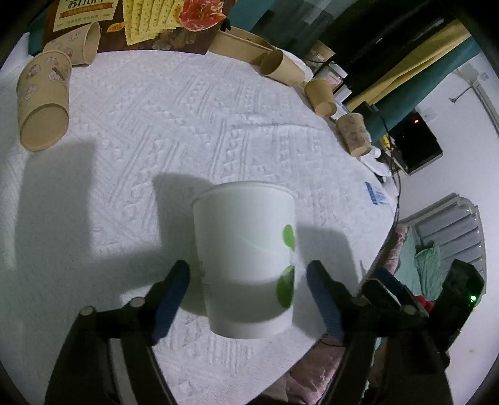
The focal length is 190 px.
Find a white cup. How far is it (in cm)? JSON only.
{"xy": [245, 222], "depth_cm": 9.5}
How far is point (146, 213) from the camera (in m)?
0.133
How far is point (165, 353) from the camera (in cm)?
9.8
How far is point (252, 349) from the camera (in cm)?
12.9
